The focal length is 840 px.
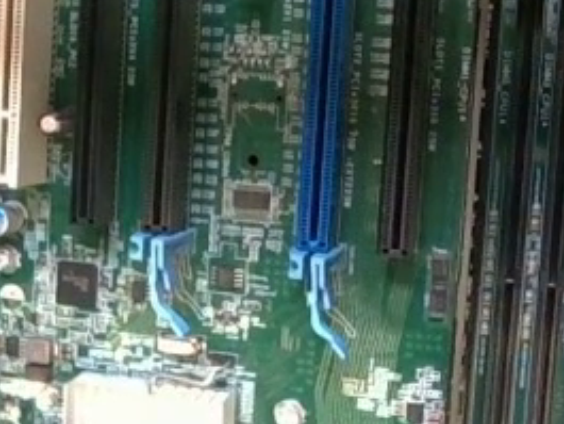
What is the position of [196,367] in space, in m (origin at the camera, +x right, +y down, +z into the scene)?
(-0.022, 0.041, 0.233)

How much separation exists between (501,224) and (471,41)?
0.05 metres

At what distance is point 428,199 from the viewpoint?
0.21 meters

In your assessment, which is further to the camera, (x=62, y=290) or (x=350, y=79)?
(x=62, y=290)

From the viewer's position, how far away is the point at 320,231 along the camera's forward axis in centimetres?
20.9

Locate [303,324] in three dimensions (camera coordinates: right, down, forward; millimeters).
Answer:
(6, 29, 223)

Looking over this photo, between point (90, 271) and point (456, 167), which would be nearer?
point (456, 167)

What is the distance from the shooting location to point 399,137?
0.20 meters

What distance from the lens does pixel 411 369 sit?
217 mm

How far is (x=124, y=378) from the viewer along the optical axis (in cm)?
23.6

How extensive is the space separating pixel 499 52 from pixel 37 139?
0.401ft

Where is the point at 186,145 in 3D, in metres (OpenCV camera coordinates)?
(-0.025, -0.018, 0.223)

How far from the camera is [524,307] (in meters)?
0.21

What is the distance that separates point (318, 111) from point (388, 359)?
6.6cm

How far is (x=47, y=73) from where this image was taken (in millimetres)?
231

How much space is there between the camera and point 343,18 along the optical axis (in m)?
0.20

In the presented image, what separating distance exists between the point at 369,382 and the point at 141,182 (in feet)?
0.26

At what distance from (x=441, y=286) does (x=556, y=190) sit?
0.124 ft

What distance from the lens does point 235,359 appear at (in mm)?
230

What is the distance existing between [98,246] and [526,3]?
130 mm

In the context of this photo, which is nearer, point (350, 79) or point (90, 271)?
point (350, 79)
